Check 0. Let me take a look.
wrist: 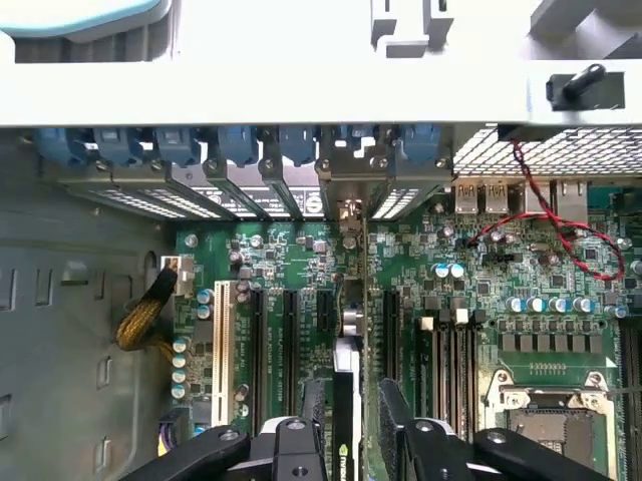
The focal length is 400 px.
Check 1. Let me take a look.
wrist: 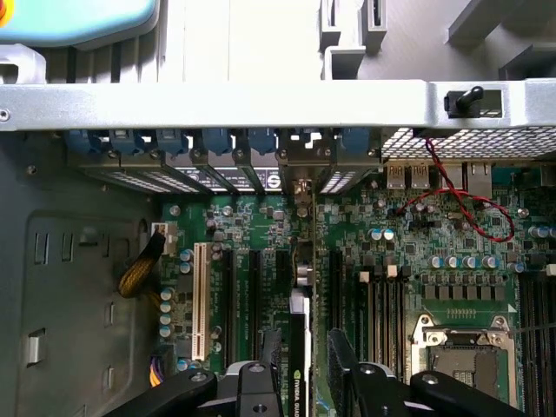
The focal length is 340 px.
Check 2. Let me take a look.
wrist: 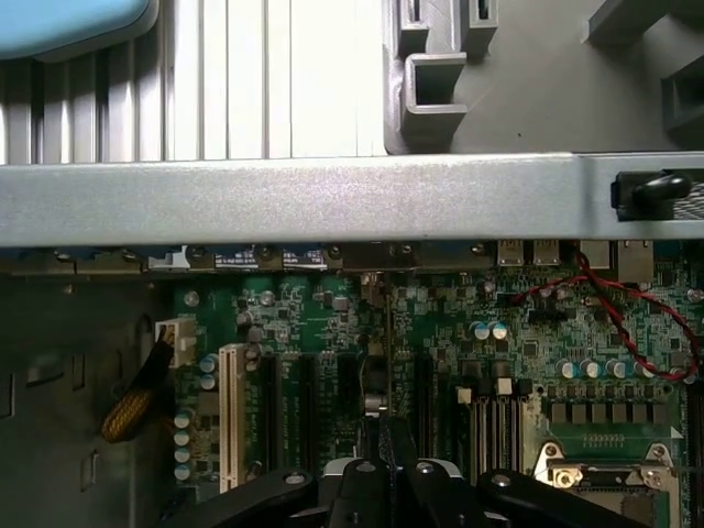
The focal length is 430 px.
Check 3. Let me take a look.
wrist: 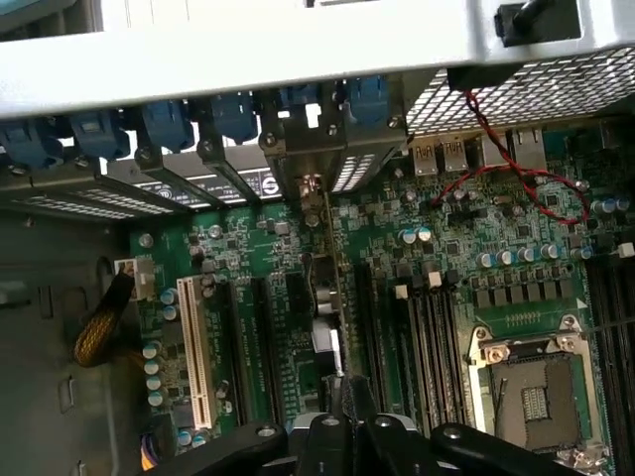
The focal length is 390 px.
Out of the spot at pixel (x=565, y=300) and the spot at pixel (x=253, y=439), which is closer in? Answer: spot at pixel (x=253, y=439)
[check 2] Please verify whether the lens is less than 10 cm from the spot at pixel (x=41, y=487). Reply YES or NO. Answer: NO
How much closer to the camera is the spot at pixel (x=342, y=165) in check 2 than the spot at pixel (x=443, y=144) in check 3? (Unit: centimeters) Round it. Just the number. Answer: 14
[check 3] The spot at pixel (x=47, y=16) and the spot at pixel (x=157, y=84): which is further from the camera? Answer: spot at pixel (x=47, y=16)
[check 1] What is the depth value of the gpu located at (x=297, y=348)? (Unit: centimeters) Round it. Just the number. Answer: 20
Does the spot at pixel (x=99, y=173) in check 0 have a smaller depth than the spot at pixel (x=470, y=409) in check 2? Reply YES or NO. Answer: YES
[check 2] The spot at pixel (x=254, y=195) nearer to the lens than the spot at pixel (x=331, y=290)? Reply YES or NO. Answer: YES
